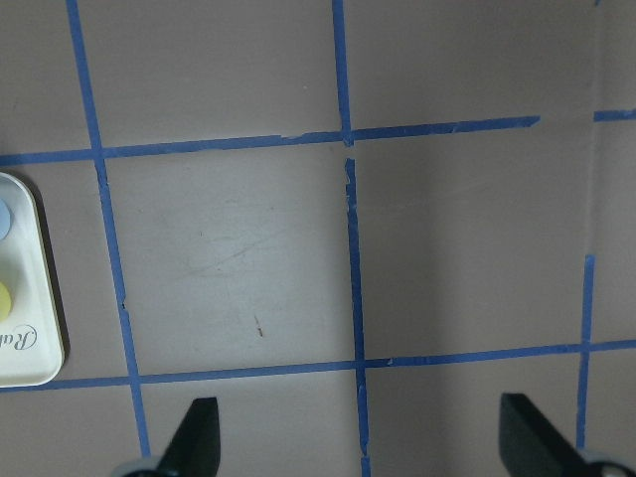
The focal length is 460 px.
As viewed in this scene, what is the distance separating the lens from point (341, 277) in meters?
0.471

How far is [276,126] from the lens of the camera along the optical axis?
1.436ft

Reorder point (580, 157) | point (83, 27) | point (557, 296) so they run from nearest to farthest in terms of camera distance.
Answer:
point (83, 27) < point (580, 157) < point (557, 296)

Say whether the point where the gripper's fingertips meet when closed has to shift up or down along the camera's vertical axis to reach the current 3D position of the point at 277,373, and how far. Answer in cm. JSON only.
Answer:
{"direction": "down", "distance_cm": 8.4}

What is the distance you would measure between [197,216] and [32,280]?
18.1cm

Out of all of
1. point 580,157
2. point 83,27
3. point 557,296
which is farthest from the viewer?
point 557,296

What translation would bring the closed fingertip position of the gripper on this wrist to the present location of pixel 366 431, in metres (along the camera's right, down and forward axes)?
(0.038, 0.154, 0.349)

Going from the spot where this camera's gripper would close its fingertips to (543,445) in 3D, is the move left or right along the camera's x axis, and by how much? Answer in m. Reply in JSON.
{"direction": "right", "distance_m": 0.044}

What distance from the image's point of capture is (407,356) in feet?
1.610

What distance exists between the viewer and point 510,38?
424mm

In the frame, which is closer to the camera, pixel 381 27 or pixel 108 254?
pixel 381 27

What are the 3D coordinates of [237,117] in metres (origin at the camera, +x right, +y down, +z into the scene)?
(-0.079, -0.116, 0.436)

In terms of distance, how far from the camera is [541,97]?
1.430 feet

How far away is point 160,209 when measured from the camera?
0.453 metres

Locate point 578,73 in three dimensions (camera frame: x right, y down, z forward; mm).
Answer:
(242, -157, 432)

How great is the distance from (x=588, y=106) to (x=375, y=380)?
1.134 feet

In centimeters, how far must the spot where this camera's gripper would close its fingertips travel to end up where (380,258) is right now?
31.3

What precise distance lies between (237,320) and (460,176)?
0.881 ft

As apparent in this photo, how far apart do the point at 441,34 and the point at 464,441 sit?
427 mm

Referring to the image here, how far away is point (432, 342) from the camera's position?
488mm

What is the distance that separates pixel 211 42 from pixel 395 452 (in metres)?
0.467

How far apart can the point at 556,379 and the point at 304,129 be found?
0.378 metres

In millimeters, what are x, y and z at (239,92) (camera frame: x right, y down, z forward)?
(-75, -138, 431)

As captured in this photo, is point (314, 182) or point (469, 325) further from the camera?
point (469, 325)

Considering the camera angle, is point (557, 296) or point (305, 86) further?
point (557, 296)

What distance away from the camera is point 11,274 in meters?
0.461

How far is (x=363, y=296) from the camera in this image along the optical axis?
476mm
